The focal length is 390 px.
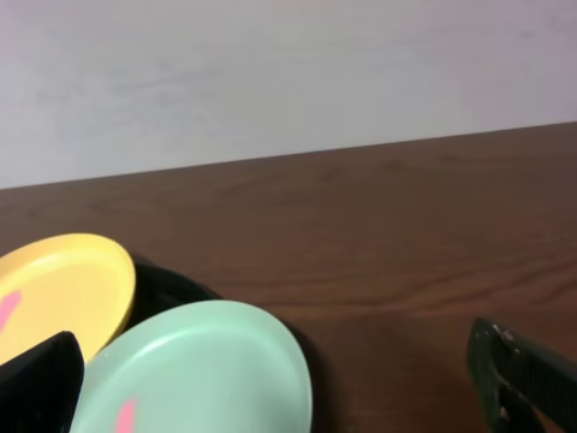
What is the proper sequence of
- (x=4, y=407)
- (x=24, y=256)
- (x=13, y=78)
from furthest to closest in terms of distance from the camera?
(x=13, y=78) > (x=24, y=256) > (x=4, y=407)

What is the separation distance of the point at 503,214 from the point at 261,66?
1.143 feet

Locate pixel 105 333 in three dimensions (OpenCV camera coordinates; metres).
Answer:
(-0.156, 0.100, 0.322)

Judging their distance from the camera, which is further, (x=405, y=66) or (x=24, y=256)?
(x=405, y=66)

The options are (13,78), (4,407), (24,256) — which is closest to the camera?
(4,407)

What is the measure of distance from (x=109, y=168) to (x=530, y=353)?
0.66 m

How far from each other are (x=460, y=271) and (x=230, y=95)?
1.256 feet

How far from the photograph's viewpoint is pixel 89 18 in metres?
0.50

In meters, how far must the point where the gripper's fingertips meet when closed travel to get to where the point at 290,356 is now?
0.16

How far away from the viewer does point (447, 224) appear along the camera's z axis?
405 mm

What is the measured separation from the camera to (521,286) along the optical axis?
0.32 metres

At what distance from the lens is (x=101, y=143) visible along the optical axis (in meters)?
0.60

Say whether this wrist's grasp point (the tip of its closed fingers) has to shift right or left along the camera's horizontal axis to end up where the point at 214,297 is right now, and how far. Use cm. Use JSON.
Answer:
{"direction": "left", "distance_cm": 6.1}

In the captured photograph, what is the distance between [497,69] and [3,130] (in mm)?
738

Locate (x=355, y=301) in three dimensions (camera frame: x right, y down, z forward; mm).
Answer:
(55, 71, 332)

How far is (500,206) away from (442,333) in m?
0.19

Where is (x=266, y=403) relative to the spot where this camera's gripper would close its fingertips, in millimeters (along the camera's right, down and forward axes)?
(-7, 80, 143)

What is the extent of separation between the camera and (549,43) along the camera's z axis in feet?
1.65

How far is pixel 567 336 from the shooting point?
0.28m

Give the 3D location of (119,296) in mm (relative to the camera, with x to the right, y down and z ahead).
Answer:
(-156, 74, 349)

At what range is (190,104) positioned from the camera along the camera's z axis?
563mm

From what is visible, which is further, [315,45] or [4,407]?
[315,45]

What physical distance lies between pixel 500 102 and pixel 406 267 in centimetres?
33.0

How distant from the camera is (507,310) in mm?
303

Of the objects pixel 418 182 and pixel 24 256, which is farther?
pixel 418 182

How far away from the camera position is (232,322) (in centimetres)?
28.8

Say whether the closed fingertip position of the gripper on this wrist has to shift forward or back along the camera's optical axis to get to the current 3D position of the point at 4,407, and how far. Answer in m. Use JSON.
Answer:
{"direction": "back", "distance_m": 0.029}
